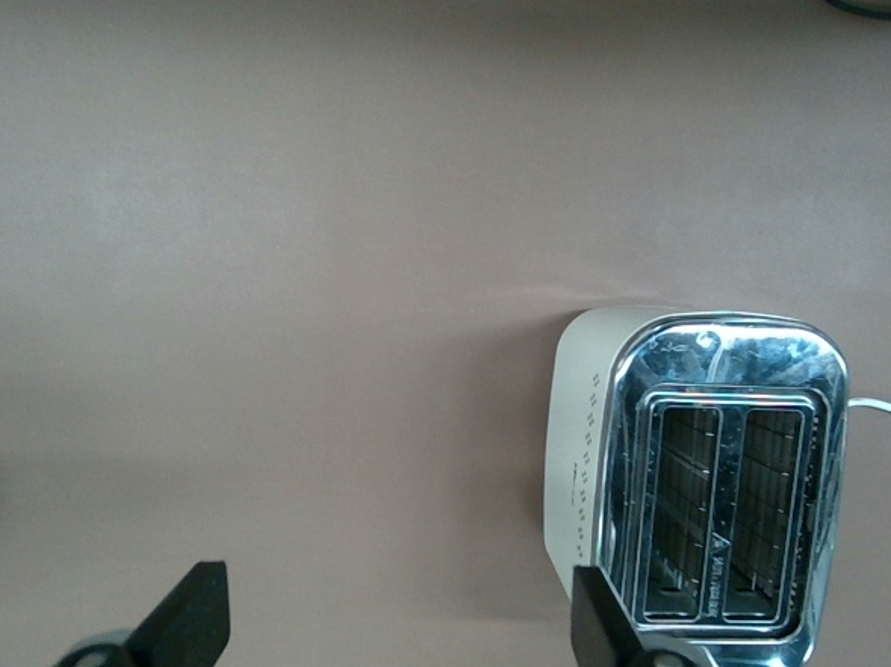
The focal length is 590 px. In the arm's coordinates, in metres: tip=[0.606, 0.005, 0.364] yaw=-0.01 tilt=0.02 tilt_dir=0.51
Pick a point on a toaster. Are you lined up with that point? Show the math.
Toaster: pixel (693, 457)
Where the gripper would land: (419, 389)
Gap right in the image ≈ 0.179 m
Gap up in the image ≈ -0.026 m
Image right, in the arm's axes = (cos(yaw), sin(yaw)) = (cos(-0.01), sin(-0.01)) = (1.000, -0.010)
Image up, in the arm's axes = (-sin(yaw), cos(yaw)) = (0.010, 1.000)
Move = gap right * image right + gap up * image up = 0.179 * (1.000, -0.010) + (-0.026) * (0.010, 1.000) = (0.179, -0.028) m
Target = tip + move = (0.606, 0.005) + (0.179, -0.028) = (0.785, -0.023) m
Distance to move = sqrt(0.179^2 + (-0.028)^2) = 0.181 m
Lined up (within 0.02 m)? 0.181 >= 0.02, so no
